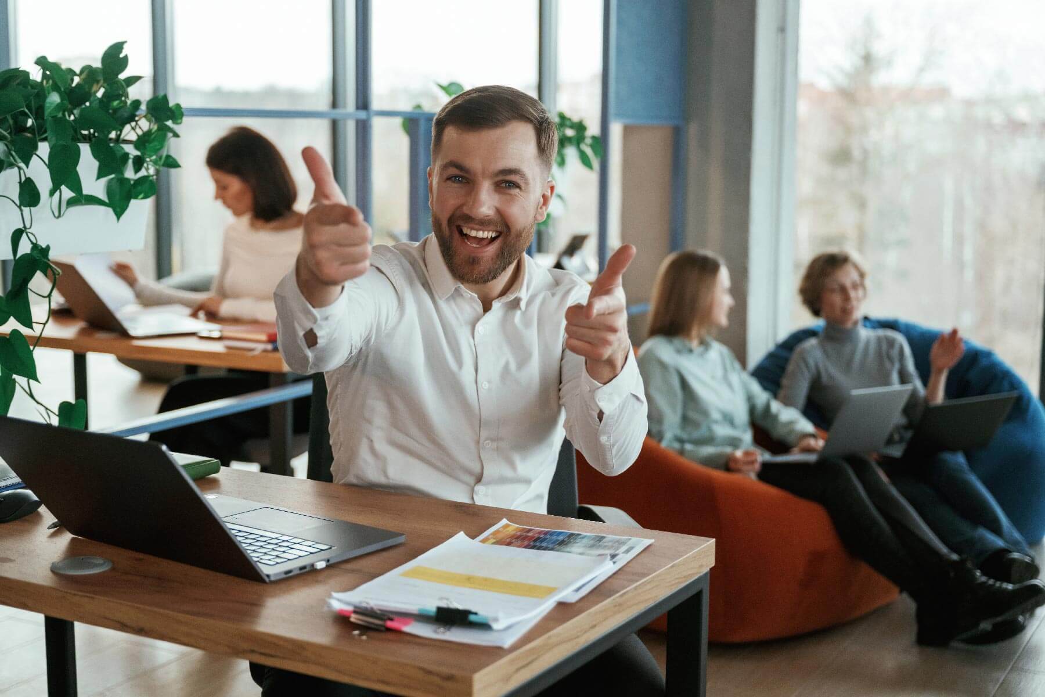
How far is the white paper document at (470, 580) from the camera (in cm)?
130.1
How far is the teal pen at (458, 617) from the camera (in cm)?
118.8
